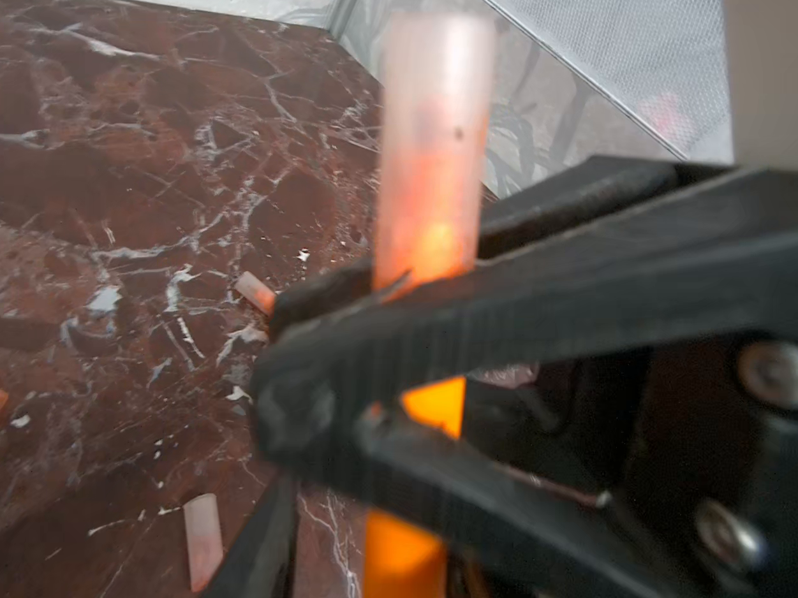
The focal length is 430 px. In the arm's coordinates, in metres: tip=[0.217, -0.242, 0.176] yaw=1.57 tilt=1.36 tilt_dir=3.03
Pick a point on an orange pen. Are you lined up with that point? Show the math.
Orange pen: at (405, 571)
Spot straight below the gripper: (366, 498)
Gap right in the picture: about 0.000 m
Gap up in the picture: about -0.016 m
Picture right, in the arm's axes = (cos(yaw), sin(yaw)) = (cos(1.57), sin(1.57)) = (0.001, 1.000)
Picture up, in the arm's axes = (-sin(yaw), cos(yaw)) = (-1.000, 0.001)
Move = gap right * picture right + gap up * picture up = 0.000 * (0.001, 1.000) + (-0.016) * (-1.000, 0.001) = (0.016, 0.000) m
New position = tip + move = (0.217, -0.242) + (0.016, 0.000) = (0.233, -0.242) m
Length of the move = sqrt(0.016^2 + 0.000^2) = 0.016 m
Lined up (within 0.02 m)? 0.016 < 0.02, so yes
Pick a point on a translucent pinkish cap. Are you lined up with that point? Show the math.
Translucent pinkish cap: at (435, 134)
Spot straight below the gripper: (366, 498)
Gap right in the picture: about -0.024 m, after correcting for the viewing angle (in raw pixels, the point is right of the landing spot)
Gap up in the picture: about 0.015 m
Picture right, in the arm's axes = (cos(yaw), sin(yaw)) = (cos(1.57), sin(1.57)) = (0.001, 1.000)
Picture up, in the arm's axes = (-sin(yaw), cos(yaw)) = (-1.000, 0.001)
Move = gap right * picture right + gap up * picture up = -0.024 * (0.001, 1.000) + 0.015 * (-1.000, 0.001) = (-0.015, -0.024) m
New position = tip + move = (0.217, -0.242) + (-0.015, -0.024) = (0.202, -0.266) m
Length of the move = sqrt((-0.015)^2 + (-0.024)^2) = 0.028 m
Lined up (within 0.02 m)? 0.028 >= 0.02, so no
